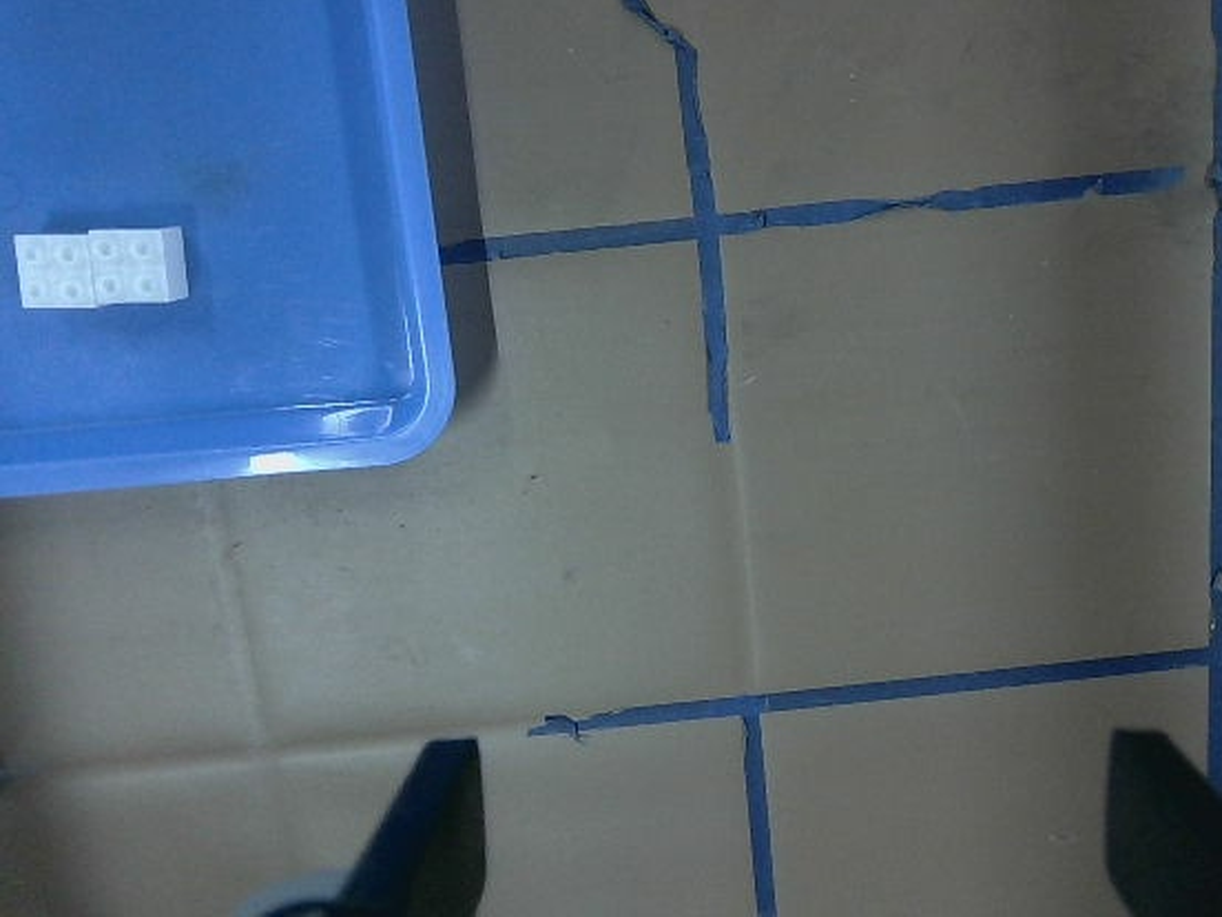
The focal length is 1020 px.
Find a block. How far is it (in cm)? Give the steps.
Position in the image: (56, 280)
Opposite edges: (18, 271), (89, 271)
Span in pixels = 89 - 18 = 71 px
Actual span: about 3.1 cm
Depth = focal length * actual span / span in pixels = 1020 * 3.1 / 71 = 44.5 cm
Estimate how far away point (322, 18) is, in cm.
44.2
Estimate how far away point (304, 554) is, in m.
0.493
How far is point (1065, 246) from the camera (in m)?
0.474
